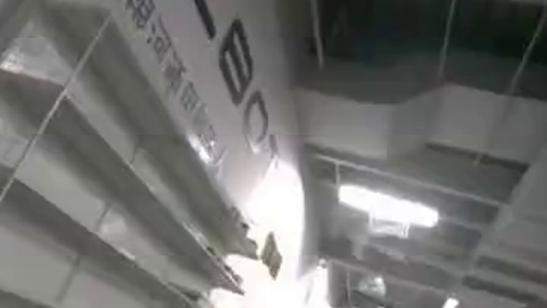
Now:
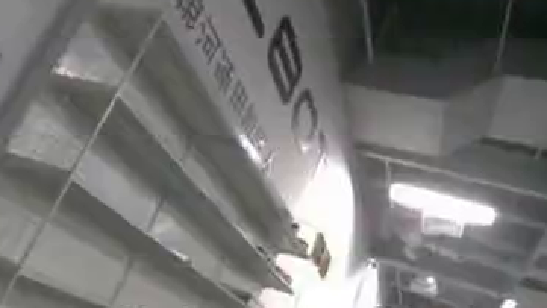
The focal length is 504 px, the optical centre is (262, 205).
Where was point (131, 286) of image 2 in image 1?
[77, 285]
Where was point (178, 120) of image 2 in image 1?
[126, 119]
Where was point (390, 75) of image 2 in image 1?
[339, 80]
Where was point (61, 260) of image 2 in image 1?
[3, 259]
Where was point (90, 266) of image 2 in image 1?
[34, 266]
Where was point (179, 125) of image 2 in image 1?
[128, 124]
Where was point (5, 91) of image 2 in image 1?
out of view
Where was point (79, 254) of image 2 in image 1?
[22, 253]
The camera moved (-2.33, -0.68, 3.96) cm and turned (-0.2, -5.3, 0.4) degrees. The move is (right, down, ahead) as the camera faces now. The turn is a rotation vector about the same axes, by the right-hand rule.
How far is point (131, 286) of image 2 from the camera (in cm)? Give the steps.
Same point in image 1: (77, 285)
Lens distortion: small
Without the rotation = (77, 285) rotated by (0.2, 5.3, -0.4) degrees = (129, 282)
Shift in y = 282 − 286 = -4 px, too small to triangulate
Depth ≈ 265.4 cm
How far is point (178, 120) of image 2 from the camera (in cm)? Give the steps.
Same point in image 1: (126, 119)
Lens distortion: small
Without the rotation = (126, 119) rotated by (0.2, 5.3, -0.4) degrees = (174, 120)
Shift in x = 174 − 178 = -4 px, too small to triangulate
Depth ≈ 255.3 cm
